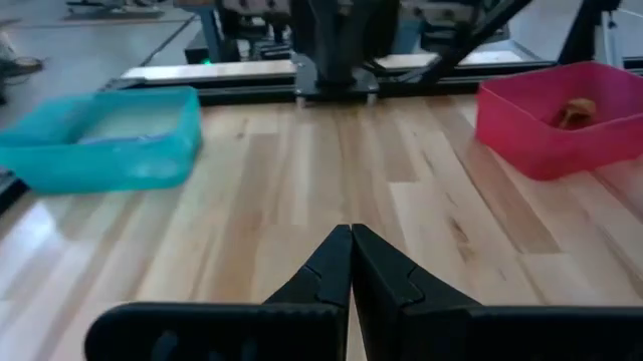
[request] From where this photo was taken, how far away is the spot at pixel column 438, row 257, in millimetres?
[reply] The camera is 279 mm from the spot at pixel column 438, row 257.
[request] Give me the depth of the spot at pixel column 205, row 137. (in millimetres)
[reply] It's 442 mm away.
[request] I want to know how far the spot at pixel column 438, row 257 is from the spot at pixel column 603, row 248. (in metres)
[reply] Estimated: 0.143 m.
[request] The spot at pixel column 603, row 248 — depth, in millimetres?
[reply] I'd say 278 mm.
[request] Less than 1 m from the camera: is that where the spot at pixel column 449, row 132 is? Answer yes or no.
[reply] Yes
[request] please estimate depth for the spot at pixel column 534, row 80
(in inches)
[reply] About 15.9 in.
